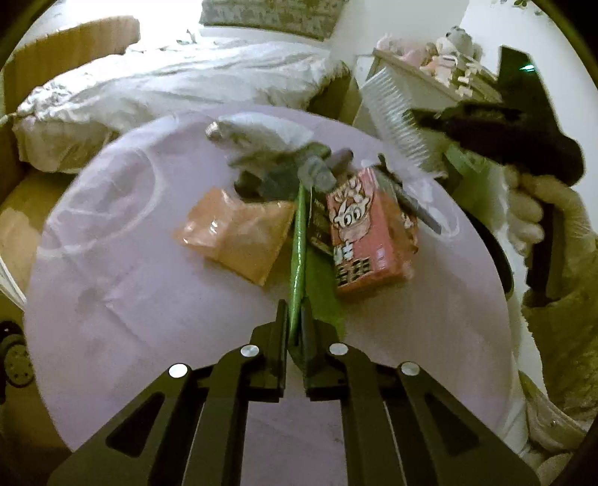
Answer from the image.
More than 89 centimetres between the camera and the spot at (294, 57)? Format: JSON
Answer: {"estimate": true}
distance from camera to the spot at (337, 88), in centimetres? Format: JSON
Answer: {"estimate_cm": 146.0}
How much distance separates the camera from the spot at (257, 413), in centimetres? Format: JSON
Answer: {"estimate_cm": 10.3}
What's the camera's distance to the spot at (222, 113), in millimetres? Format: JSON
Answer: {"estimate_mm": 293}
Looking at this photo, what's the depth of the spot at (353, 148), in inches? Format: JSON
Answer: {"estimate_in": 13.0}
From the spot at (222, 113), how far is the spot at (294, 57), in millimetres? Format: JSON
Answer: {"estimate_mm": 1337}
